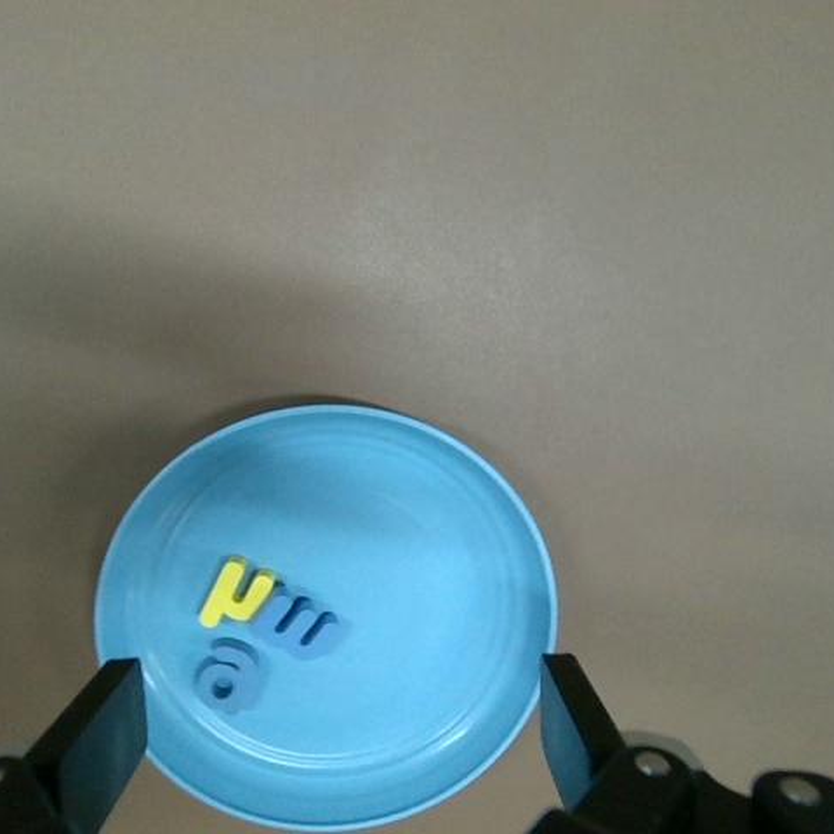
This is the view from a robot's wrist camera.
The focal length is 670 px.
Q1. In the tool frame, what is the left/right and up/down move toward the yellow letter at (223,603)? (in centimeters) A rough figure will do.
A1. left 6 cm / down 4 cm

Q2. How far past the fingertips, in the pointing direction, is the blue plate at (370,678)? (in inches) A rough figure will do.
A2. approx. 6 in

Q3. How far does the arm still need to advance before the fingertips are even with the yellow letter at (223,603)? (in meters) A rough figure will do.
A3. approx. 0.13 m

